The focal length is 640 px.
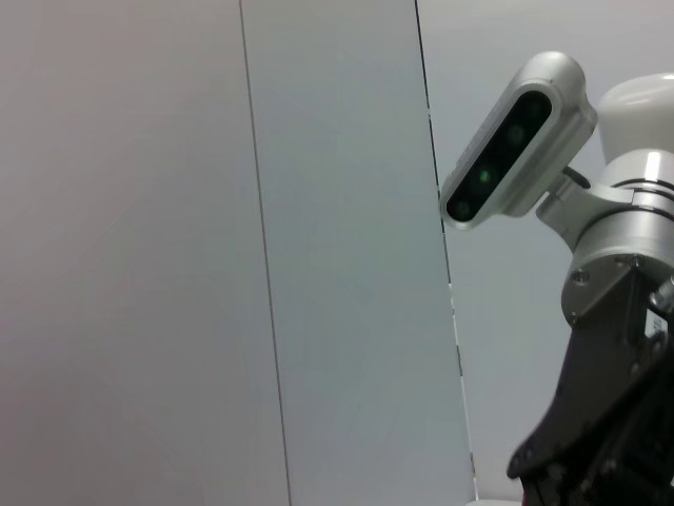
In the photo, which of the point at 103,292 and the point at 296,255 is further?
the point at 296,255

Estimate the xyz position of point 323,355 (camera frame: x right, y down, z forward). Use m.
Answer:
(-0.007, 0.105, 0.673)

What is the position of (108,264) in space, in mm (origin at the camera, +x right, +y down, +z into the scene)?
(-159, 6, 464)

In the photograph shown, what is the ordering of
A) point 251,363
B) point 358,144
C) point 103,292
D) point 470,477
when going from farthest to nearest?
point 470,477
point 358,144
point 251,363
point 103,292

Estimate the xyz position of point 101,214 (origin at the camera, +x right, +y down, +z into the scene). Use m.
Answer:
(-0.164, -0.030, 0.463)

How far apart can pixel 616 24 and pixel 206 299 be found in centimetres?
61.7

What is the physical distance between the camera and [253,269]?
593 mm

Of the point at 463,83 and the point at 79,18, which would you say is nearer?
the point at 79,18

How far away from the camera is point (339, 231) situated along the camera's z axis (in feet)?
2.357

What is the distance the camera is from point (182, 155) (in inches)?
20.94

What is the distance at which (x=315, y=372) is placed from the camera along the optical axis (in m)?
0.658

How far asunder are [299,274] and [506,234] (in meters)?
0.375

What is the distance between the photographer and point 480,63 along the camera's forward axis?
2.899 feet

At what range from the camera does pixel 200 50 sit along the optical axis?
22.06 inches

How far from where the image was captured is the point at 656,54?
78.0cm

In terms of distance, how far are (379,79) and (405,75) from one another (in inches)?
3.03

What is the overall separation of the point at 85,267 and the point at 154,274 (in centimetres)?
5.9

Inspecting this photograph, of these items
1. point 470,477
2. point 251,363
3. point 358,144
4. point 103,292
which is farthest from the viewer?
point 470,477

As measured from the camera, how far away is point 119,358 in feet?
1.524

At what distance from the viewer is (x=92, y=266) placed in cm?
45.3

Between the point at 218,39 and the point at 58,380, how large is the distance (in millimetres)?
326

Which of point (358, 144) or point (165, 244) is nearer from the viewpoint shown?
point (165, 244)

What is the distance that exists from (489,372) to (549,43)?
45.1 cm
